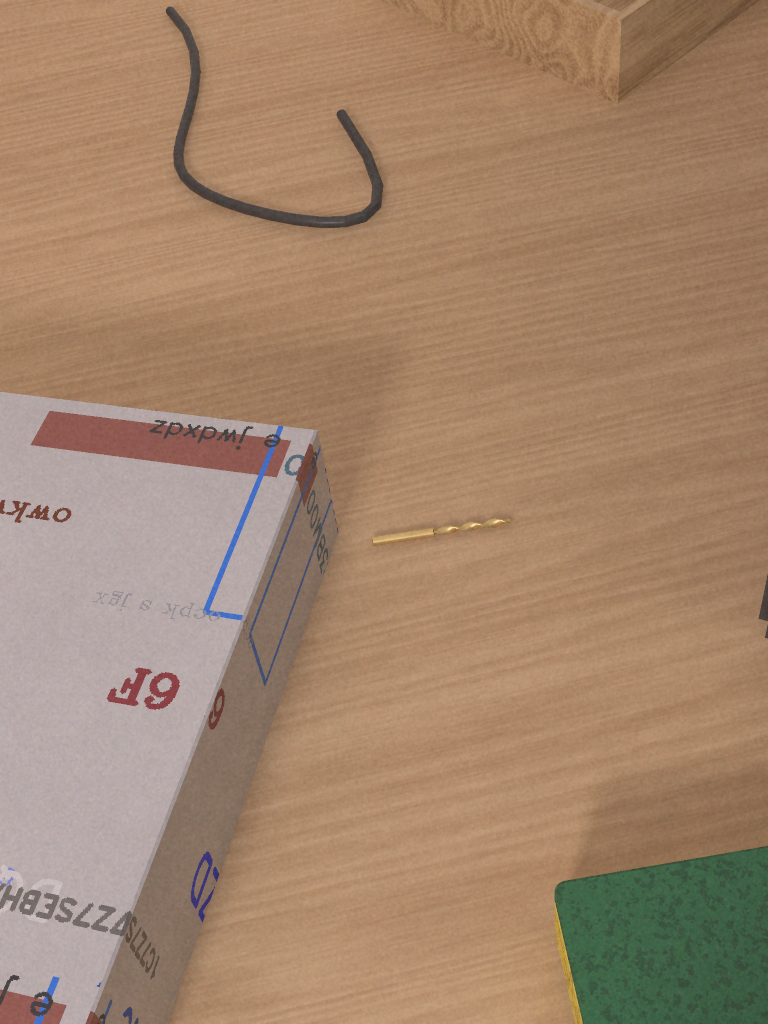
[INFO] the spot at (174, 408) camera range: 20in
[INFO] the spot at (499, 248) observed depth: 22in
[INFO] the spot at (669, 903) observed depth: 13in
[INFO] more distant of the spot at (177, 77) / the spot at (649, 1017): the spot at (177, 77)
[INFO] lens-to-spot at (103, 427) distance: 17in
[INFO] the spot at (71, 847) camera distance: 13in
